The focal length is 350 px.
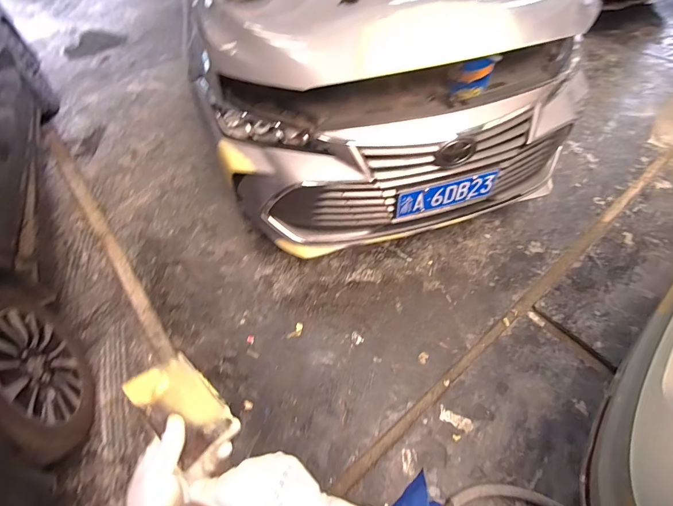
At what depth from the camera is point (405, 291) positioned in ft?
5.542

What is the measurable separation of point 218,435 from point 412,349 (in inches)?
48.89

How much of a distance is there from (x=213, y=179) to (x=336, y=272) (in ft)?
3.763

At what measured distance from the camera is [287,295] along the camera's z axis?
1.703m

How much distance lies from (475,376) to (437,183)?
2.633 feet

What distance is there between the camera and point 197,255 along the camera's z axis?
1880mm

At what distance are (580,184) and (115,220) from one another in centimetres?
269.6

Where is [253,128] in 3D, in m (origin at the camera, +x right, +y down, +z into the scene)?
(-0.310, -0.464, 1.313)

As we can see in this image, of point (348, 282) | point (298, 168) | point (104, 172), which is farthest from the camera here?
point (104, 172)

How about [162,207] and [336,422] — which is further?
[162,207]

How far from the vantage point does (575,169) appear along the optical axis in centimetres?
209.7

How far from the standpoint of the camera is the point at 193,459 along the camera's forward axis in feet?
1.236

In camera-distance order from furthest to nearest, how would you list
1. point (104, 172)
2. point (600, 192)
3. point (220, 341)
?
point (104, 172), point (600, 192), point (220, 341)

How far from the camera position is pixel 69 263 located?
1.844m

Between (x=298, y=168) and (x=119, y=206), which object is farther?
(x=119, y=206)

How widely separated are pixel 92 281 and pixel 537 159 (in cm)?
219.5

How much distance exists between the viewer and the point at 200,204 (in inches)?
84.51

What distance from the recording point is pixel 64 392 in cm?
125.2

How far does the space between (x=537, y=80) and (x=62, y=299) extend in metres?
2.302

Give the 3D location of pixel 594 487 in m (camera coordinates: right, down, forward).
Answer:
(0.620, 0.562, 0.845)

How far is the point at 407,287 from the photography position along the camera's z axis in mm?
1697

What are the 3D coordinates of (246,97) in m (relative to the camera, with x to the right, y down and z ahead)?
(-0.339, -0.586, 1.325)

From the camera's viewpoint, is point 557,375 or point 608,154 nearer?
point 557,375
